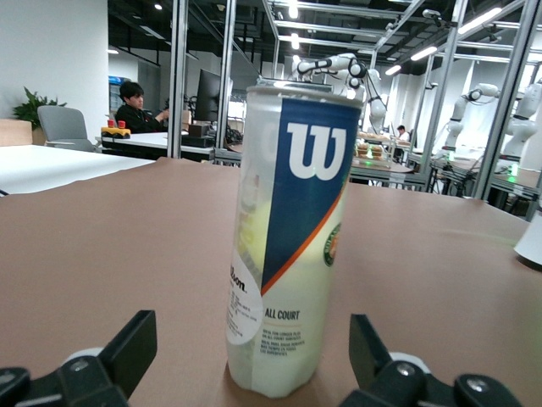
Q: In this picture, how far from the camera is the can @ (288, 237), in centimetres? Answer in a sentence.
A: Measured from the camera, the can @ (288, 237) is 20.0 cm away.
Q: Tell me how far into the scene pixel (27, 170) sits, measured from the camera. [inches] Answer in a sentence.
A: Pixel (27, 170) is at a depth of 34.7 in.
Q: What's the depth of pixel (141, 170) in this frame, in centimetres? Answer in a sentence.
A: Pixel (141, 170) is at a depth of 100.3 cm.
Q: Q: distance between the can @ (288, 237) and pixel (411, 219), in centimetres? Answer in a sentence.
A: Pixel (411, 219) lies at a distance from the can @ (288, 237) of about 68.0 cm.
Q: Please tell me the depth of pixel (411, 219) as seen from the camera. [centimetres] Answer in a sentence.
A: The camera is separated from pixel (411, 219) by 79.6 cm.
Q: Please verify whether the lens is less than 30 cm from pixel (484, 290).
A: no
